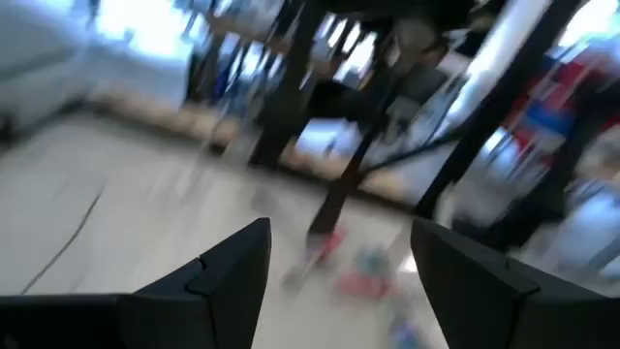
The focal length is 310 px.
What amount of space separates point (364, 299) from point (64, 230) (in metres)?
0.436

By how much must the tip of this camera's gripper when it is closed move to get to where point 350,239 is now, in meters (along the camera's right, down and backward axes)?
(0.062, 0.100, -0.490)

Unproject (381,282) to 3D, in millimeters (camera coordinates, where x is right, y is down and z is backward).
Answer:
(116, 178, -529)

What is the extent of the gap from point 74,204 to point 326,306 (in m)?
0.401

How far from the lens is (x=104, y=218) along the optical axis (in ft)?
1.490

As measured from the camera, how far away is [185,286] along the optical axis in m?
0.061

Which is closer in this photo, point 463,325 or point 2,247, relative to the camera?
point 463,325

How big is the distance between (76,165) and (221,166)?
25.0cm

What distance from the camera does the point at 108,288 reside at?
370 millimetres

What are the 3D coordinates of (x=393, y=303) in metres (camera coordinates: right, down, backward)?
(0.129, 0.202, -0.498)

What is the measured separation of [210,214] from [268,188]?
0.155m

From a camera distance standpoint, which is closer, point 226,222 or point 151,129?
point 226,222

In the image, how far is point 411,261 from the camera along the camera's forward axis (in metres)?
0.609

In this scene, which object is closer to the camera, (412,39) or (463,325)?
(463,325)

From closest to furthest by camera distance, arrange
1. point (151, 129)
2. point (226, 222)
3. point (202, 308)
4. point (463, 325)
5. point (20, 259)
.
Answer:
point (202, 308) < point (463, 325) < point (20, 259) < point (226, 222) < point (151, 129)

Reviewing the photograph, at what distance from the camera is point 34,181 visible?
0.468 meters

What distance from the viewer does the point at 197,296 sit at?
2.28 inches

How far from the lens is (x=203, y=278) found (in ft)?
0.212

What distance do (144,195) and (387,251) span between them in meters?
0.451

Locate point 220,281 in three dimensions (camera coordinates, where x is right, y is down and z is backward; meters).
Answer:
(-0.019, 0.021, -0.064)

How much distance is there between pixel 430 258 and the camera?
0.300 ft

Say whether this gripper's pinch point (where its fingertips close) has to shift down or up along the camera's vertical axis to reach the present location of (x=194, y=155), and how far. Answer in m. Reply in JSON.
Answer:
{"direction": "up", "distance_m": 0.066}

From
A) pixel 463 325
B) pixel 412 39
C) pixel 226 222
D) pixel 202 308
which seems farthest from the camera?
pixel 226 222

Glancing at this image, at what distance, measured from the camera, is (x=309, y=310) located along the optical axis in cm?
43.4

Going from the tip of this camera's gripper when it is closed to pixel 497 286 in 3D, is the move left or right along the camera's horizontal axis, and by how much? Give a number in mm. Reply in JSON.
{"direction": "right", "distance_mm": 28}

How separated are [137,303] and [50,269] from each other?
44.6cm

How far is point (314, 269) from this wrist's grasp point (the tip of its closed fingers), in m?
0.414
